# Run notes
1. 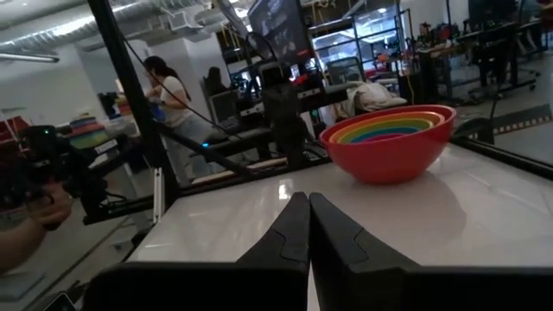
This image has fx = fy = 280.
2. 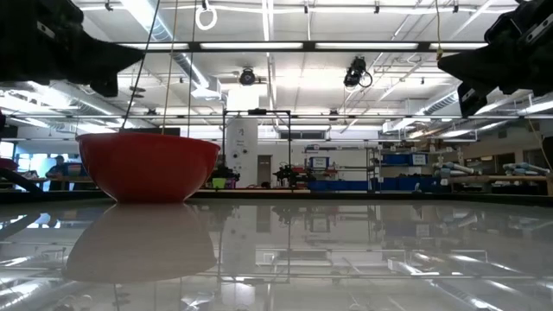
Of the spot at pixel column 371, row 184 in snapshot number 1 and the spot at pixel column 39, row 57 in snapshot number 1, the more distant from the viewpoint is the spot at pixel column 39, row 57 in snapshot number 1.
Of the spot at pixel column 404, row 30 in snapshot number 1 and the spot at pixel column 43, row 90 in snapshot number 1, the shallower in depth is the spot at pixel column 43, row 90 in snapshot number 1.
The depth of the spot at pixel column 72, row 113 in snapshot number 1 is 13.1ft.
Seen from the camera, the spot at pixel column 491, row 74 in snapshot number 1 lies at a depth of 11.9ft.
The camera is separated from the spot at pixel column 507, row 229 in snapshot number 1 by 1.1ft.
